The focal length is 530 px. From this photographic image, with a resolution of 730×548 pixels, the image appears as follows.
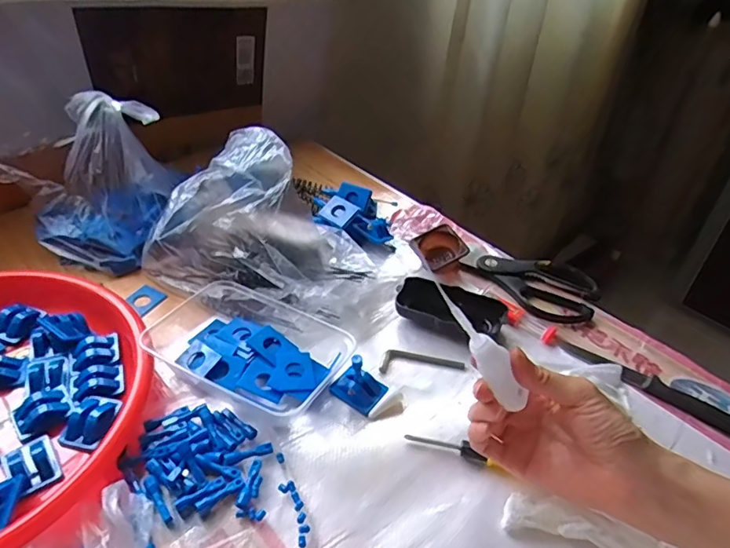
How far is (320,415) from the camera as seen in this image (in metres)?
0.458

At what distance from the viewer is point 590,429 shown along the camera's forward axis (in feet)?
1.139

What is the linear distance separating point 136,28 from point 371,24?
0.515 meters

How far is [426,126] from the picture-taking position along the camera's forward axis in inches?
48.27

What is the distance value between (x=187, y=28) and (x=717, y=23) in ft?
5.080

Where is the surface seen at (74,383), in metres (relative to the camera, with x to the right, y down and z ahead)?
(-0.253, 0.096, 0.459)

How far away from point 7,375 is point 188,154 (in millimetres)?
460

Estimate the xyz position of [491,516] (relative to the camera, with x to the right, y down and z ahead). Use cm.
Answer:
(9.5, 18.2, 39.3)

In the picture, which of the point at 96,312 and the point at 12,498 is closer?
the point at 12,498

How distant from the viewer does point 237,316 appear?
53.0cm

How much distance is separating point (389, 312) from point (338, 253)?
0.090m

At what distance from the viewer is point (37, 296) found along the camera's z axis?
0.527 meters

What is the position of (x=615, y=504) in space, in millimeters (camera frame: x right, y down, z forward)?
(165, 152, 346)

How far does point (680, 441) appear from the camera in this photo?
459 mm

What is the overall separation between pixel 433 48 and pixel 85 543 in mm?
1031

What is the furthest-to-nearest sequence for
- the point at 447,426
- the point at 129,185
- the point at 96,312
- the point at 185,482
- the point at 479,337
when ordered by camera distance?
the point at 129,185 > the point at 96,312 > the point at 447,426 > the point at 185,482 > the point at 479,337

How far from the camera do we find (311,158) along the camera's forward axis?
80.8 centimetres

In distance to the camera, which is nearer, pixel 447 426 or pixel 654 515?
pixel 654 515

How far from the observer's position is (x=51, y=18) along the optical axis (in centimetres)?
62.7

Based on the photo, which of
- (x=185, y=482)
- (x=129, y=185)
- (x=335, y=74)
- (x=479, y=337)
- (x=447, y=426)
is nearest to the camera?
(x=479, y=337)

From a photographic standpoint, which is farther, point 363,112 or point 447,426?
point 363,112

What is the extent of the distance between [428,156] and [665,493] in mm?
1025

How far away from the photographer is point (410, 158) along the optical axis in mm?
1269
